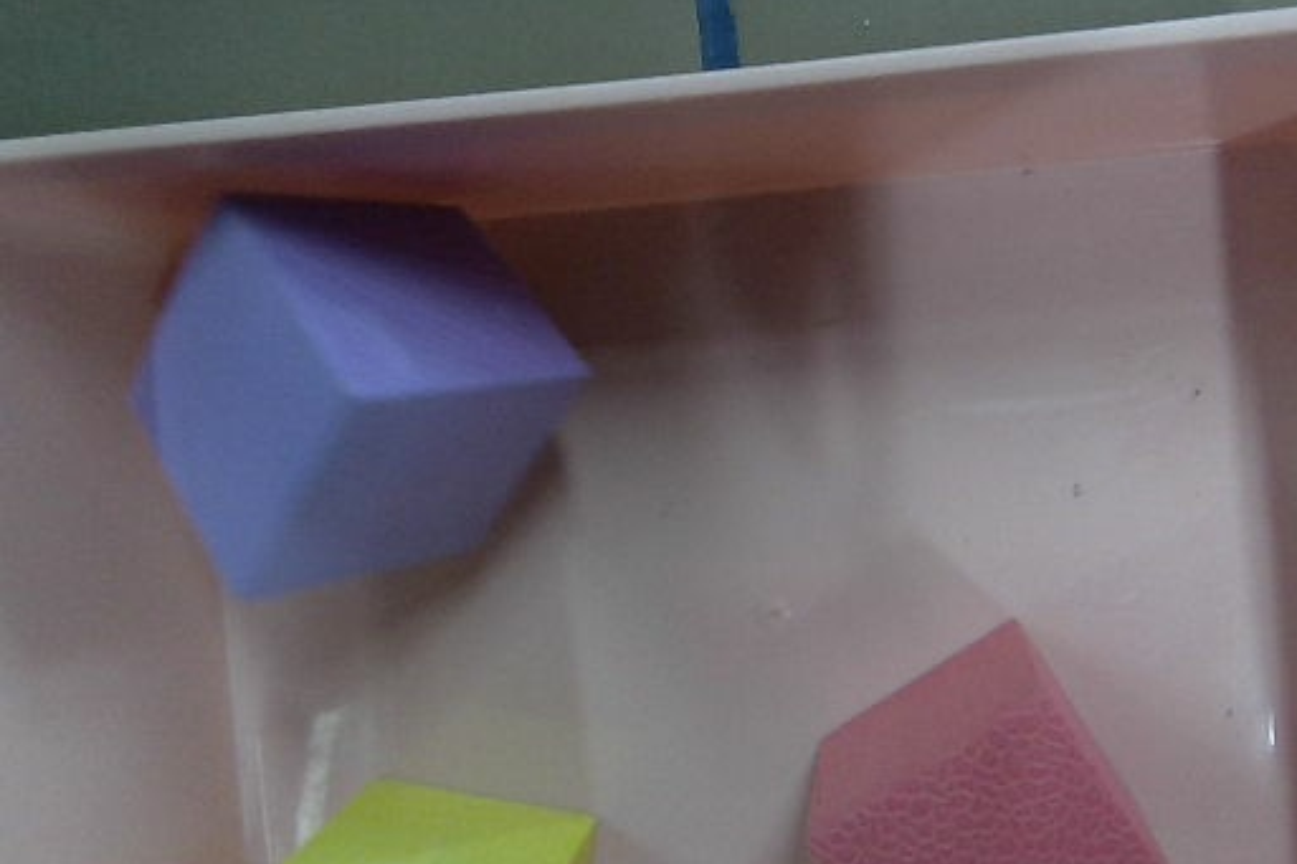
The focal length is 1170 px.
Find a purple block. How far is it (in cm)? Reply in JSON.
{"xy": [350, 388], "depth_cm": 23.5}
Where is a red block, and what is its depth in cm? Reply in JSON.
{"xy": [976, 822], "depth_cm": 24.8}
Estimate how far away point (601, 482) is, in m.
0.313
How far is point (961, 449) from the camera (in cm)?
30.7
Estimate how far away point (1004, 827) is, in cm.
24.7
